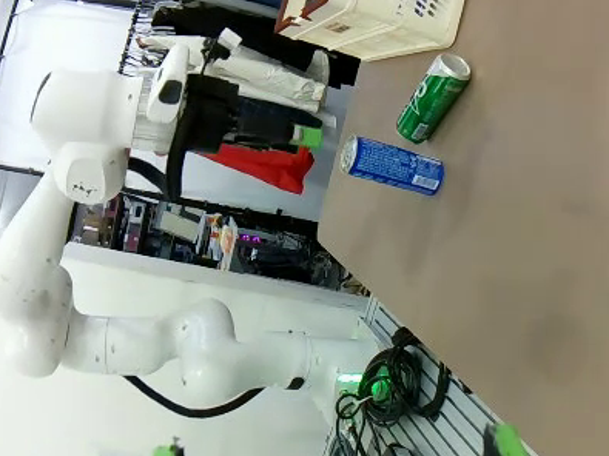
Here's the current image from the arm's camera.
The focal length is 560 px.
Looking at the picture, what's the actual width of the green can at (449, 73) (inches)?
~2.1 inches
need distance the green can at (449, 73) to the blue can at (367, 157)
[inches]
~6.2 inches
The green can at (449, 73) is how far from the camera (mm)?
~687 millimeters
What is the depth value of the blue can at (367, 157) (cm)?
~69.4 centimeters
